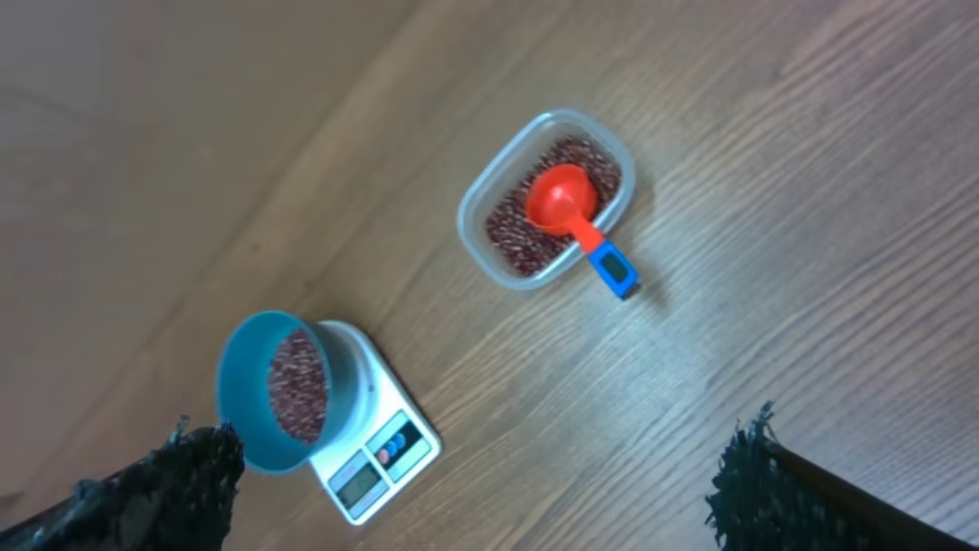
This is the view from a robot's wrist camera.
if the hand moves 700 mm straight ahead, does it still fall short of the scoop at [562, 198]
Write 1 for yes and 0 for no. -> 0
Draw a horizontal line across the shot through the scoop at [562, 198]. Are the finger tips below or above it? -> below
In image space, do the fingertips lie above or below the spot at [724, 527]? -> above
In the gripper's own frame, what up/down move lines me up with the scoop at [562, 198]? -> 2 in down
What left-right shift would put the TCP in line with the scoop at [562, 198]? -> 3 in right
